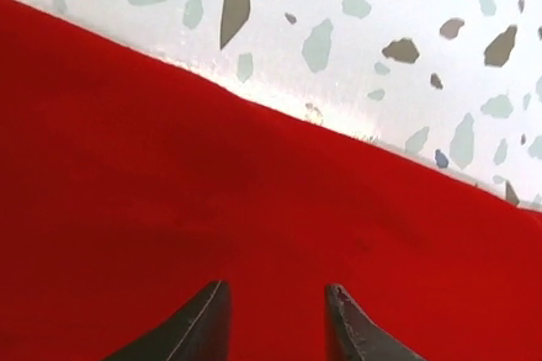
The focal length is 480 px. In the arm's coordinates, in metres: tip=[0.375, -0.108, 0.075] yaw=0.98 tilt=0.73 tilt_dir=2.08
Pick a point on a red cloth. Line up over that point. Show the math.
Red cloth: at (85, 181)
Going straight down, the gripper lands at: (227, 245)
Error right in the image ≈ -0.052 m
Error up in the image ≈ 0.029 m
Image right, in the arm's axes = (cos(yaw), sin(yaw)) = (cos(0.98), sin(0.98)) = (0.557, 0.830)
Image up, in the arm's axes = (-sin(yaw), cos(yaw)) = (-0.830, 0.557)
Move = error right * image right + error up * image up = -0.052 * (0.557, 0.830) + 0.029 * (-0.830, 0.557) = (-0.053, -0.027) m
New position = tip + move = (0.375, -0.108) + (-0.053, -0.027) = (0.322, -0.135) m
Distance to move = sqrt((-0.053)^2 + (-0.027)^2) = 0.059 m
Already lined up (within 0.02 m)? 0.059 >= 0.02, so no
